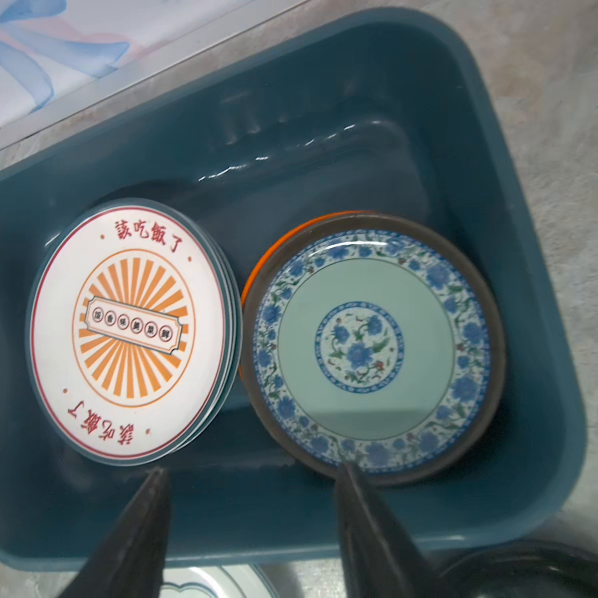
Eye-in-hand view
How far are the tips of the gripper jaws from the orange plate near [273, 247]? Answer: 159 millimeters in a straight line.
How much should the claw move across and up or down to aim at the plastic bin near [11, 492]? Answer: Adjust 175 millimeters to the left and 139 millimeters down.
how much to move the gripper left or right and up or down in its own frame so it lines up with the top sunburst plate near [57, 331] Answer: To center the top sunburst plate near [57, 331] on the tool axis, the gripper moves 159 millimeters to the left and 55 millimeters down.
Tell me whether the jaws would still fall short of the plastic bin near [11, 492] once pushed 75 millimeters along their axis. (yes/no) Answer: yes
